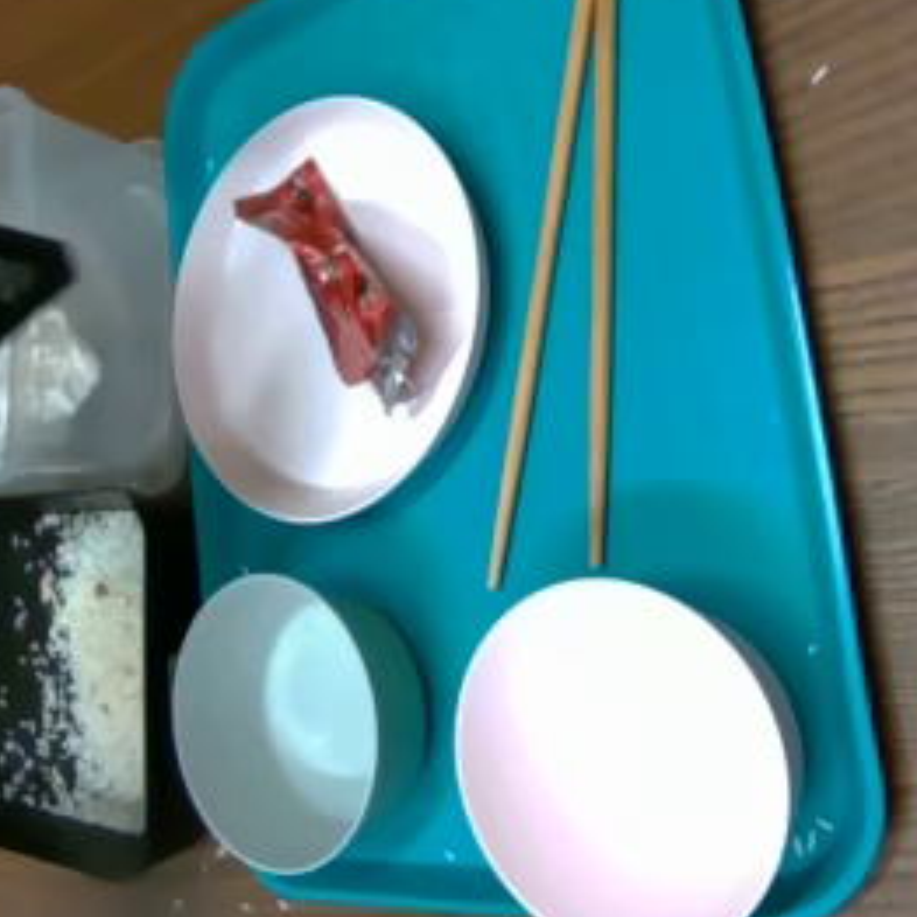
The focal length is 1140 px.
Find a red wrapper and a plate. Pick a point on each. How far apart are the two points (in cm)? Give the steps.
Red wrapper: pixel (295, 211), depth: about 51.1 cm
Plate: pixel (302, 442), depth: about 51.7 cm
Difference across the image: about 10.4 cm
Depth difference = 51.7 - 51.1 = 0.6 cm
Total distance = sqrt(difference across the image^2 + depth difference^2) = sqrt(10.4^2 + 0.6^2) = 10.4 cm
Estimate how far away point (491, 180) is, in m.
0.462
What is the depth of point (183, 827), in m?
0.541
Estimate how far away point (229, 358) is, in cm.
54.5
